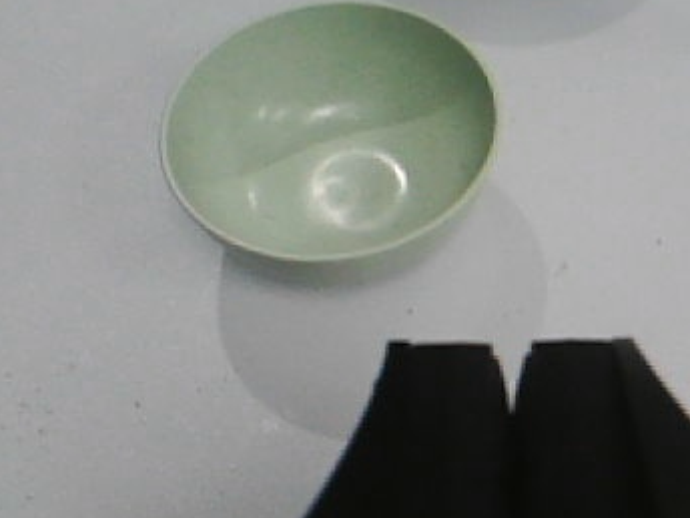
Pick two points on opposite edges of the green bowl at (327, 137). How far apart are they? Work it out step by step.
True size ≈ 13.4 cm
Opposite edges: (163, 133), (494, 133)
Apparent size = 494 - 163 = 331 px
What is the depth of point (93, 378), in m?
0.39
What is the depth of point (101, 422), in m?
0.38
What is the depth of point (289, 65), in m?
0.46
